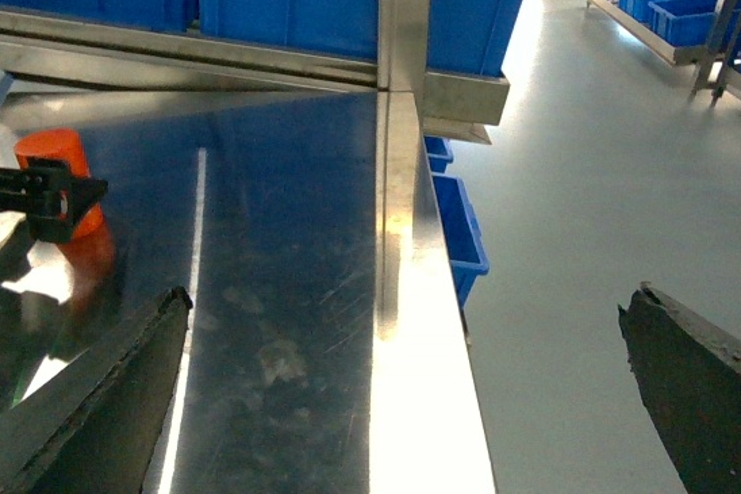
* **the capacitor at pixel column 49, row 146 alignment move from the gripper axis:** Left: 25.1 cm / down: 11.9 cm
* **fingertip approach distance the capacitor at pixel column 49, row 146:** 30.1 cm
